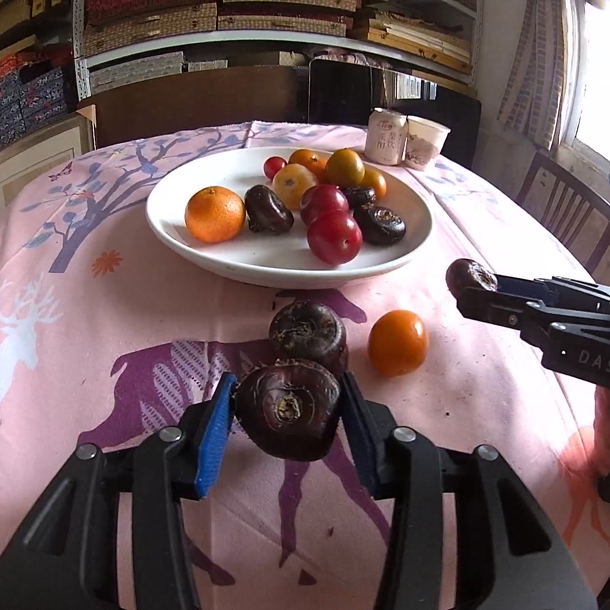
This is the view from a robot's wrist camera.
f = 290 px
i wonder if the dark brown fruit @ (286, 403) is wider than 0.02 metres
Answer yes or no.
Yes.
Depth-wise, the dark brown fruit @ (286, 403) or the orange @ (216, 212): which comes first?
The dark brown fruit.
